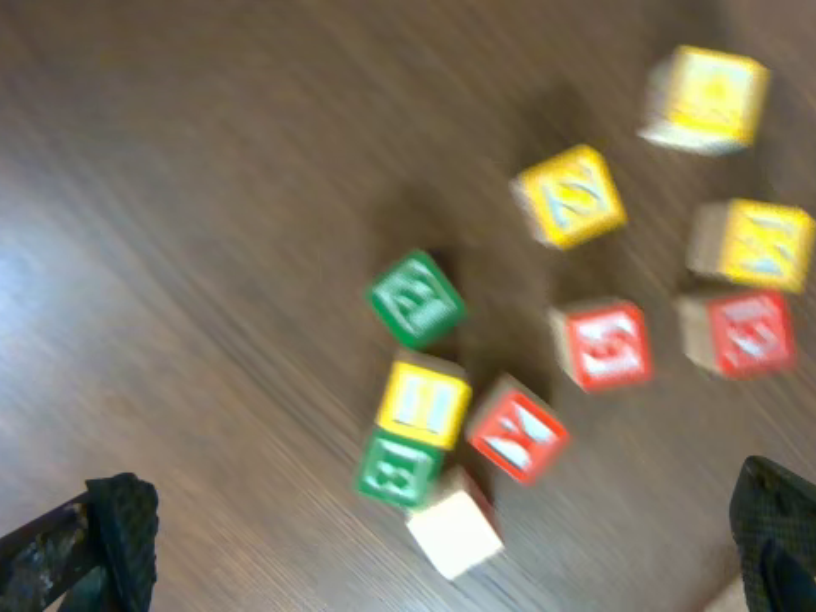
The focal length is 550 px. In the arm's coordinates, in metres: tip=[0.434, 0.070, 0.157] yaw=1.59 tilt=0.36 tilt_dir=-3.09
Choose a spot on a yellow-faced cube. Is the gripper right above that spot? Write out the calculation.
Yellow-faced cube: pixel (565, 189)
Spot straight below the gripper: (430, 344)
Gap right in the image ≈ 0.052 m
Gap up in the image ≈ 0.068 m
Image right, in the arm's axes = (cos(yaw), sin(yaw)) = (cos(1.59), sin(1.59)) = (-0.019, 1.000)
Image up, in the arm's axes = (-sin(yaw), cos(yaw)) = (-1.000, -0.019)
Move = gap right · image right + gap up · image up = 0.052 · (-0.019, 1.000) + 0.068 · (-1.000, -0.019) = (-0.069, 0.051) m
New position = tip + move = (0.434, 0.070) + (-0.069, 0.051) = (0.365, 0.121) m
Length of the move = √((-0.069)² + 0.051²) = 0.086 m
Lined up (within 0.02 m)? 0.086 ≥ 0.02, so no
